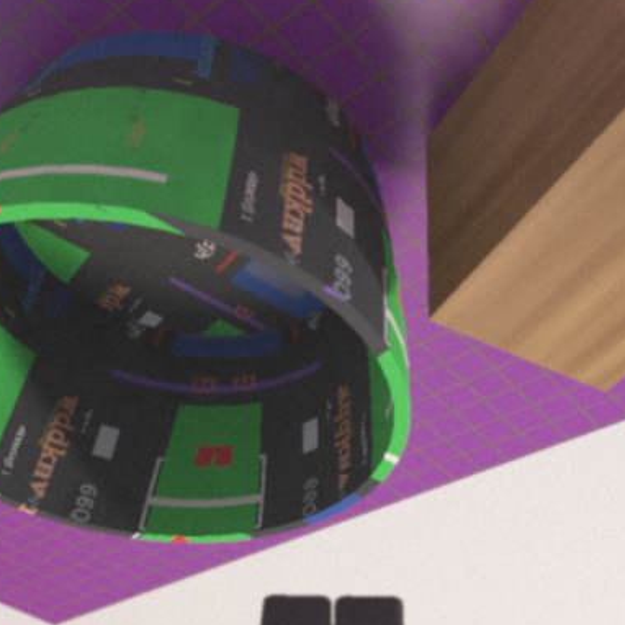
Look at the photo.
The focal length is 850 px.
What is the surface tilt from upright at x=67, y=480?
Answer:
3 deg.
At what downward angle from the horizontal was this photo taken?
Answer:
42 deg.
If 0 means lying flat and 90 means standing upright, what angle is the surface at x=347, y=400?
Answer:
84 deg.
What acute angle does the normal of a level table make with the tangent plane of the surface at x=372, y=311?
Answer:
2 deg.
